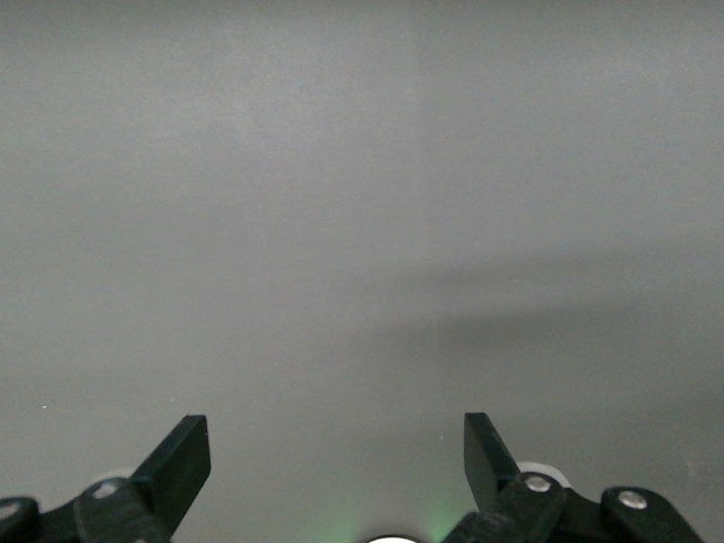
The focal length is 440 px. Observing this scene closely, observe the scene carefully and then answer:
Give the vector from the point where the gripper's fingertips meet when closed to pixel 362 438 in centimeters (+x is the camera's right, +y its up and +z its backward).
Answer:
(0.6, -17.1, -46.6)

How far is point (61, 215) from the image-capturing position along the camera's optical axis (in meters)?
0.557

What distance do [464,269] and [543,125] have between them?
199 millimetres

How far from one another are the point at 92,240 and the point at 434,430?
1.740 ft

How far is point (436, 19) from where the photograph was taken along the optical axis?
1.635 feet

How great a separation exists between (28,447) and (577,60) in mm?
906

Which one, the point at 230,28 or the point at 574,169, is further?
the point at 574,169

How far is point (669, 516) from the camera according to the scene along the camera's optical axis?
0.094 metres

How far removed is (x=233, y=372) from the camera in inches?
23.93

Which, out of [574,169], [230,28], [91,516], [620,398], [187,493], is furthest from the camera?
[620,398]

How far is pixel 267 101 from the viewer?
1.712ft

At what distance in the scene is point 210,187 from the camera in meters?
0.547

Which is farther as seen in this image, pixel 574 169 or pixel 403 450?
pixel 403 450

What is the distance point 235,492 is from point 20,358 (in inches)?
14.11

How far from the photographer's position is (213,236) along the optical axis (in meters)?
0.562

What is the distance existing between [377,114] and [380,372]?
0.336 metres

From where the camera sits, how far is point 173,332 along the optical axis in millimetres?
594

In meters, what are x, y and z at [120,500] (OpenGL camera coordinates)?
(-0.057, -0.052, -0.101)

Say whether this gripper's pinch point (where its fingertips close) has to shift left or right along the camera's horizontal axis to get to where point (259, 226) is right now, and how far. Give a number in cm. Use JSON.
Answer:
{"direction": "left", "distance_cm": 12.5}

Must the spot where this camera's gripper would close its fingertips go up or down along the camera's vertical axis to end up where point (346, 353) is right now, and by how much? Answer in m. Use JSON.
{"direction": "down", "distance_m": 0.043}

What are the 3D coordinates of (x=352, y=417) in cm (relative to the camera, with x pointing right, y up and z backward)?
(-1.9, -20.1, -62.2)

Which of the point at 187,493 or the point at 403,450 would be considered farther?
the point at 403,450

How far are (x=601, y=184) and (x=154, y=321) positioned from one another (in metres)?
0.607

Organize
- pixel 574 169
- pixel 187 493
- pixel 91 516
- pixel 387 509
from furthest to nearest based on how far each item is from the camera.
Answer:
pixel 387 509 → pixel 574 169 → pixel 187 493 → pixel 91 516

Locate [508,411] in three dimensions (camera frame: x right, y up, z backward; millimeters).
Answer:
(202, -190, -617)

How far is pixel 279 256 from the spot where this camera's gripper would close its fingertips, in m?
0.425

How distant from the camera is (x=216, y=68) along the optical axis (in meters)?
0.513
